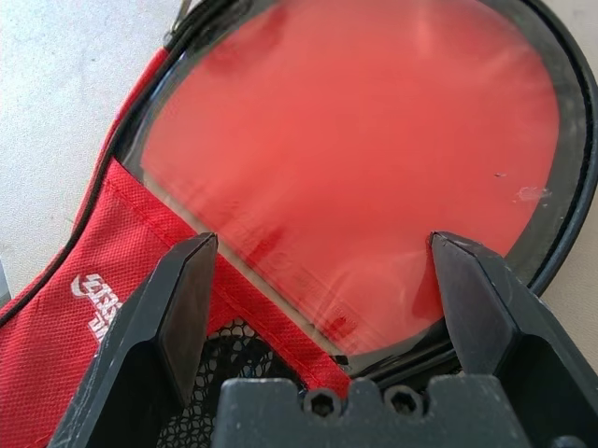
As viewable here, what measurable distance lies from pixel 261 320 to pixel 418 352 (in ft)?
0.17

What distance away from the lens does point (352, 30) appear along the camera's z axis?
0.514 ft

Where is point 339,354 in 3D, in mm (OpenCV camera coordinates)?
(16, 44, 125)

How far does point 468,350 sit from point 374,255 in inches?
1.84

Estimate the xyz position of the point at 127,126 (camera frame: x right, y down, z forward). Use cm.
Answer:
(-7.4, -4.4, 16.3)

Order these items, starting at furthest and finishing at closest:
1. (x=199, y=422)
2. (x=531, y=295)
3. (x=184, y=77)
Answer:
(x=184, y=77) > (x=199, y=422) > (x=531, y=295)

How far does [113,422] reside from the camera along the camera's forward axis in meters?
0.06

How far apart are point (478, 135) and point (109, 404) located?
0.464 feet

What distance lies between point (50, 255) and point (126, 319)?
11.2 centimetres

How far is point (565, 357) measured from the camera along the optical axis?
0.221ft

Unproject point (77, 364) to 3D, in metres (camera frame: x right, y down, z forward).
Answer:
(-0.074, 0.048, 0.125)

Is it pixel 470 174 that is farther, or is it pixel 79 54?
pixel 79 54

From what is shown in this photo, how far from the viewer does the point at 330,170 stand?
14.2 cm

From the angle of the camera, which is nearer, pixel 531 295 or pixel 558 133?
pixel 531 295

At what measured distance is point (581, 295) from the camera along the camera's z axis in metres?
0.12

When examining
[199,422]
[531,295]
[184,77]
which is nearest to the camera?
[531,295]

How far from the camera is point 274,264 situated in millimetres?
138

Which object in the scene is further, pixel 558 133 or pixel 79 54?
pixel 79 54

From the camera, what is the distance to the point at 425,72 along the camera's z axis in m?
0.15

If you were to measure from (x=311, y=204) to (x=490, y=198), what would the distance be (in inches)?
2.51

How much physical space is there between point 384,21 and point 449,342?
0.429ft

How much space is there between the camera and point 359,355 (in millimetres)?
124

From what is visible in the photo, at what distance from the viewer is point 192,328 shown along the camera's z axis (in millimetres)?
96
